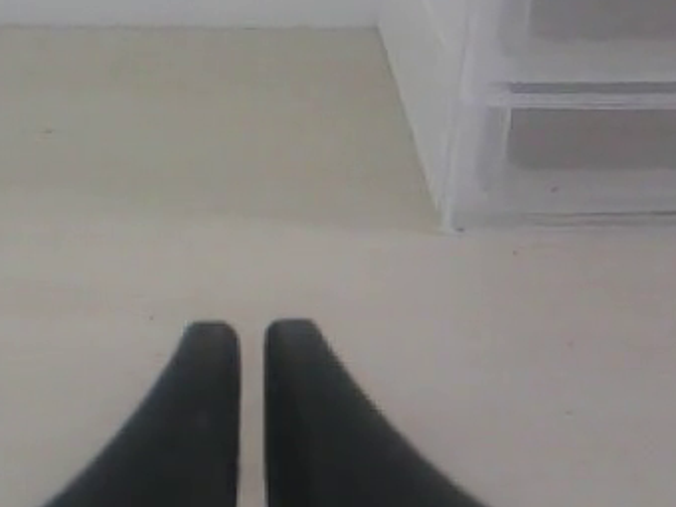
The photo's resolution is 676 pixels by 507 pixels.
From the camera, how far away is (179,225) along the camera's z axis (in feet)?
1.564

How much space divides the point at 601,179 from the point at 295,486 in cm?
43.0

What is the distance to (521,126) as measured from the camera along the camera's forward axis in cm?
46.6

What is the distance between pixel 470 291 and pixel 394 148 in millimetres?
129

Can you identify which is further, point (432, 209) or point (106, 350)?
point (432, 209)

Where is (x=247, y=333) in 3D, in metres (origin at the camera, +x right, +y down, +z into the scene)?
(-0.010, 0.009, 0.111)

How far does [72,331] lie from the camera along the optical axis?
0.411 meters

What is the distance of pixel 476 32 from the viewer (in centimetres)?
43.8

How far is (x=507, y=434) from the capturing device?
38.2cm

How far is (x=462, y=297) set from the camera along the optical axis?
1.465 ft

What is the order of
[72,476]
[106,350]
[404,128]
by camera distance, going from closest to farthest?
[72,476]
[106,350]
[404,128]

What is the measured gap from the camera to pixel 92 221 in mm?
475

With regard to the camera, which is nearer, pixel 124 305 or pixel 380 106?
pixel 124 305

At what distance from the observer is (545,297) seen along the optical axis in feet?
1.477

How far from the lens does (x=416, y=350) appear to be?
415 millimetres

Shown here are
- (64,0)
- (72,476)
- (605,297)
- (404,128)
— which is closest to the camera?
(72,476)

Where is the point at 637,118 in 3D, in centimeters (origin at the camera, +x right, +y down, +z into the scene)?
(13.9, -6.4, 46.9)

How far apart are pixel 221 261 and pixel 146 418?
14.49 inches

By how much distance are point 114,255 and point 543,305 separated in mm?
196

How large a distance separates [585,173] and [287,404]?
0.416 metres

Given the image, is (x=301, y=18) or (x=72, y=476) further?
(x=301, y=18)

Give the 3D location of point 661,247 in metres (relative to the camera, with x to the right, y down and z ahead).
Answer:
(0.153, -0.004, 0.487)

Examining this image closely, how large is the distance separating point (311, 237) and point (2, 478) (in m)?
0.188
